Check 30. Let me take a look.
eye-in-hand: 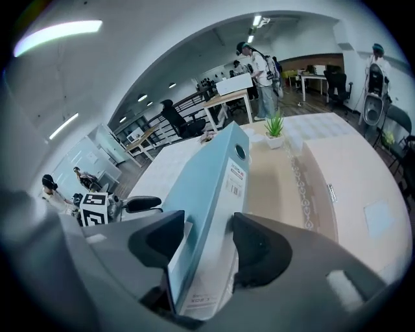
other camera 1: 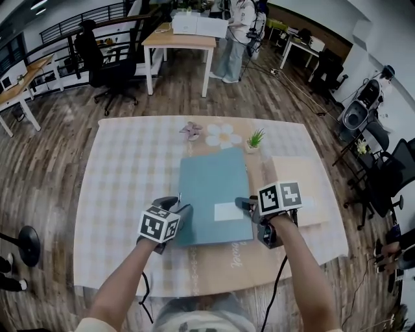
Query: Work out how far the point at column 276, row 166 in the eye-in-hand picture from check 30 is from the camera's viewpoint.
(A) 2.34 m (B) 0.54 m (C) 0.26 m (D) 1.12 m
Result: (C) 0.26 m
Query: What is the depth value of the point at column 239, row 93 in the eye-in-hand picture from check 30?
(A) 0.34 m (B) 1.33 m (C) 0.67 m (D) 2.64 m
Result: (B) 1.33 m
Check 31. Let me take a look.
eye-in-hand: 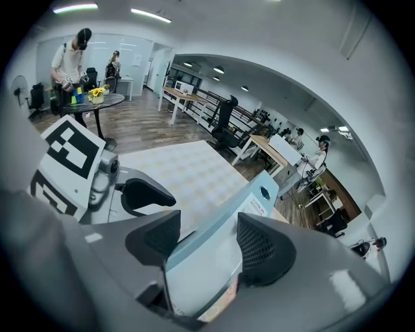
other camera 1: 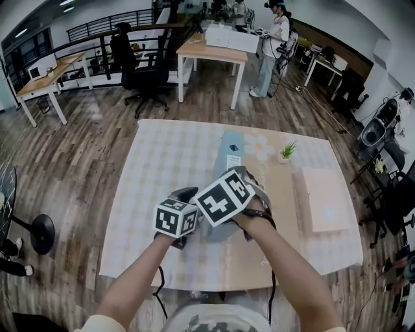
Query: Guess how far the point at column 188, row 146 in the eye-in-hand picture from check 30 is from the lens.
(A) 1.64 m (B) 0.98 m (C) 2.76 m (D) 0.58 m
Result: (D) 0.58 m
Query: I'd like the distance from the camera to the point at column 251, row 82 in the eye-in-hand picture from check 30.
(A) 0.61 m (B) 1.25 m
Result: (B) 1.25 m
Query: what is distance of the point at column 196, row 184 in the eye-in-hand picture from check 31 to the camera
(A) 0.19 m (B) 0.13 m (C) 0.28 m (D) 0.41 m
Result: (D) 0.41 m
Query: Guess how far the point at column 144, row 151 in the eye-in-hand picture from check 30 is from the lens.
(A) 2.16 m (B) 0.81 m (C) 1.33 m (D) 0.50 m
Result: (A) 2.16 m
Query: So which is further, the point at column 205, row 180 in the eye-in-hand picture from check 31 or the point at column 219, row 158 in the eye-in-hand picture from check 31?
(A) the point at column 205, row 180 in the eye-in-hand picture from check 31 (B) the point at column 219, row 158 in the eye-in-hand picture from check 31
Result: (B) the point at column 219, row 158 in the eye-in-hand picture from check 31
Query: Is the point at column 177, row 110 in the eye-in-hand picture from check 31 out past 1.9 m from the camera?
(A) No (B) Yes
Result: (B) Yes
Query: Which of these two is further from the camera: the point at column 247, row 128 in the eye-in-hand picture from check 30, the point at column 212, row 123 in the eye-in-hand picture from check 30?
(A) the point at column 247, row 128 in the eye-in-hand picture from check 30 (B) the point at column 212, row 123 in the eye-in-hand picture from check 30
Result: (B) the point at column 212, row 123 in the eye-in-hand picture from check 30
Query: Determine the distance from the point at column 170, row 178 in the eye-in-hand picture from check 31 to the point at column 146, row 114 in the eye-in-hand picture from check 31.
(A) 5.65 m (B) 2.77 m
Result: (B) 2.77 m
